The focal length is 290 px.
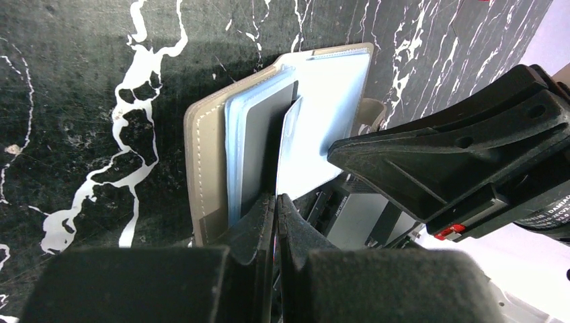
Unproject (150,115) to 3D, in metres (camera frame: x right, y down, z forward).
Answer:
(-0.052, -0.020, 0.116)

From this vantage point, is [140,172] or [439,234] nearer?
[140,172]

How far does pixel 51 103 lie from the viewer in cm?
9.2

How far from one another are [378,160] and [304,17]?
100 millimetres

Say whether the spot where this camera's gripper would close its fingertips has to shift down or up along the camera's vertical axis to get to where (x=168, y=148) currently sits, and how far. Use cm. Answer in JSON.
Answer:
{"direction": "up", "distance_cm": 2.5}

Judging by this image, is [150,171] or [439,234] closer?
[150,171]

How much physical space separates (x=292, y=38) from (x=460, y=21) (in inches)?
9.03

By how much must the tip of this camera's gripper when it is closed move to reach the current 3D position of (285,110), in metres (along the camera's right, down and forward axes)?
(0.005, -0.044, -0.004)

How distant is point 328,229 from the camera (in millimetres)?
235

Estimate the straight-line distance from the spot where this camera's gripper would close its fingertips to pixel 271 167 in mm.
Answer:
18

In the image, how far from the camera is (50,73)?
89 millimetres

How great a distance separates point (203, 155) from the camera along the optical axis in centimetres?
11.4

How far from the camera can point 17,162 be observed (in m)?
0.094

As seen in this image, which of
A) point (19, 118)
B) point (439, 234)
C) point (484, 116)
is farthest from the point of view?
point (439, 234)

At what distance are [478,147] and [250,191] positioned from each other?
0.124 meters

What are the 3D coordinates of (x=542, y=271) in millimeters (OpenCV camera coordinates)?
(583, 238, 637)

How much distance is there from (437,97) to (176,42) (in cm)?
32.4

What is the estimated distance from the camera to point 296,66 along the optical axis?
0.149 m

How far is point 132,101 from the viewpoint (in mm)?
109

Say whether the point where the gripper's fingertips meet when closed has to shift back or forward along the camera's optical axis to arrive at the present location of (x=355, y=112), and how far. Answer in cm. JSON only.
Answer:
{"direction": "forward", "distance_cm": 5.7}

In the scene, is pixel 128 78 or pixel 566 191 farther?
pixel 566 191

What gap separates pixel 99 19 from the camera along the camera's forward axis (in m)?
0.091

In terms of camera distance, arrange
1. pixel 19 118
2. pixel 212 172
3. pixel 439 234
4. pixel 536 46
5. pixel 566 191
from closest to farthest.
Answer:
pixel 19 118 → pixel 212 172 → pixel 566 191 → pixel 439 234 → pixel 536 46

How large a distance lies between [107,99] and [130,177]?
35 mm

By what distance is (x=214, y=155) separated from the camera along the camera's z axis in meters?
0.117

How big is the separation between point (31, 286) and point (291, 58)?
153 millimetres

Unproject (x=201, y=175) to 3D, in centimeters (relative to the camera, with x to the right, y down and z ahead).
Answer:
(-3.2, 0.5, 11.8)
